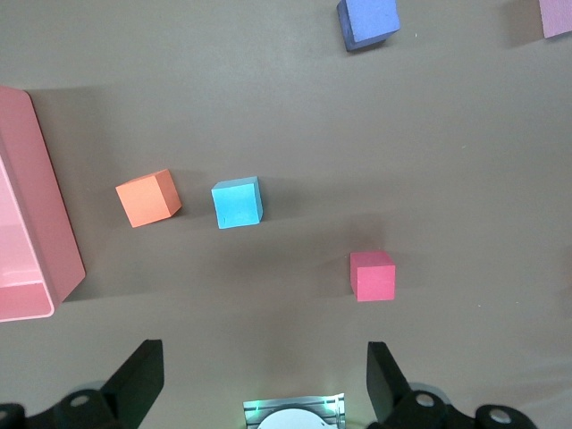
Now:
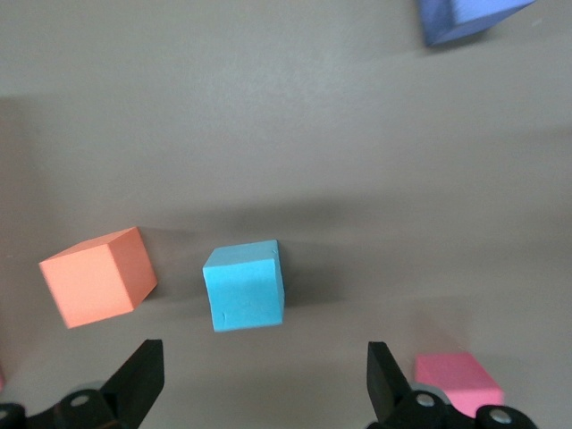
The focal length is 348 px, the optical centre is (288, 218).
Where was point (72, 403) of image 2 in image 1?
on the gripper
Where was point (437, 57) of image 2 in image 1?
[354, 57]
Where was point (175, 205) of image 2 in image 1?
[192, 154]
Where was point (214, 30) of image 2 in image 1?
[214, 42]
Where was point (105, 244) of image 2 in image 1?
[153, 176]
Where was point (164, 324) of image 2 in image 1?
[187, 233]
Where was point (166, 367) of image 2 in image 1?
[188, 262]
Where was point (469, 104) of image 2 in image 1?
[376, 87]
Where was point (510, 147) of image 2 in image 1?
[404, 114]
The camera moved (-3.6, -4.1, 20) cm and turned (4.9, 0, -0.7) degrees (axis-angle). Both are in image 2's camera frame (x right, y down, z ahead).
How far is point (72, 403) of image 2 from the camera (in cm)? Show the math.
In image 1: it moves with the camera, so can't triangulate
Depth by eye ≈ 10.1 cm
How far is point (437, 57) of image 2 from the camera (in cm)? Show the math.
In image 1: (354, 57)
Lens distortion: small
Without the rotation = (354, 57) rotated by (-4.9, 0, 0.7) degrees = (353, 93)
Shift in x = 353 - 437 = -84 px
Pixels from centre = 353 - 288 = 65 px
Depth = (focal length × move right - pixels from centre × move ahead) / shift = (348 × (-3.6) - 65 × 20) / (-84) = (-1252.8 - 1300) / (-84) = -2552.8 / (-84) = 30.4 cm
